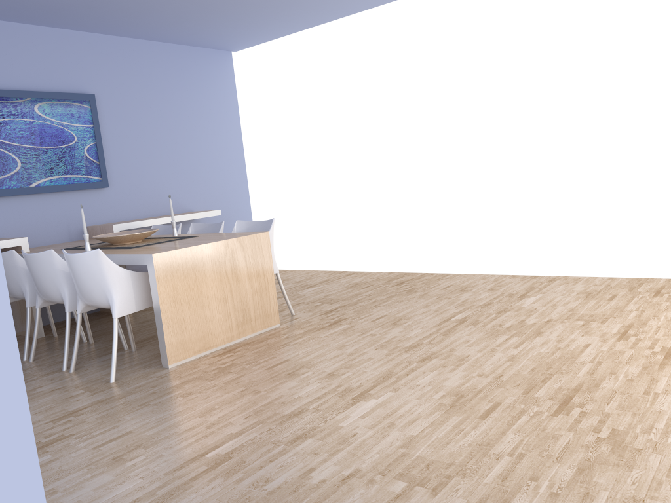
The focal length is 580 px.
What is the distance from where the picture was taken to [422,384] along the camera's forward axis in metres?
2.88

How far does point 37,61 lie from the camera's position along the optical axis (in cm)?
526

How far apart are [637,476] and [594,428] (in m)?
0.36

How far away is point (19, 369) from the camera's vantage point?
782 millimetres

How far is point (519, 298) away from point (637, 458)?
2473 millimetres

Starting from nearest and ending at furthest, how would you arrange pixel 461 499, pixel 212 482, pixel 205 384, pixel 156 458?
pixel 461 499 → pixel 212 482 → pixel 156 458 → pixel 205 384

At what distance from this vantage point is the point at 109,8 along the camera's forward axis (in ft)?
16.4

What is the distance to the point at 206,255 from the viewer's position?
12.5 feet

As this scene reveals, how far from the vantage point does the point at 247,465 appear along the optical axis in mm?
2238

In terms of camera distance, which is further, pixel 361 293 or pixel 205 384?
pixel 361 293

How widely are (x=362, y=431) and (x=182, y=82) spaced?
5188mm

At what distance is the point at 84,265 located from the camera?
3465 mm

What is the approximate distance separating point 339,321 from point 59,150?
123 inches

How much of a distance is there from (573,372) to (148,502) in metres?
2.00

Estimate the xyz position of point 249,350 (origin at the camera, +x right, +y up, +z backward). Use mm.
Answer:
(-559, -648, -3796)

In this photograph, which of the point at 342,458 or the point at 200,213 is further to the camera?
the point at 200,213

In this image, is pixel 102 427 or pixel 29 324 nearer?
pixel 102 427

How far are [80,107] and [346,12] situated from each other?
9.06ft

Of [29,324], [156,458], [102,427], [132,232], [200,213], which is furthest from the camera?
[200,213]

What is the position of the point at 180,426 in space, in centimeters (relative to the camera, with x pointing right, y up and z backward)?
(-72, -81, -269)

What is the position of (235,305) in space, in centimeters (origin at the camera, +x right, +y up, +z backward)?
(-69, -37, -402)

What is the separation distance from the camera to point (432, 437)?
2.31m

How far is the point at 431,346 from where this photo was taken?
3487mm
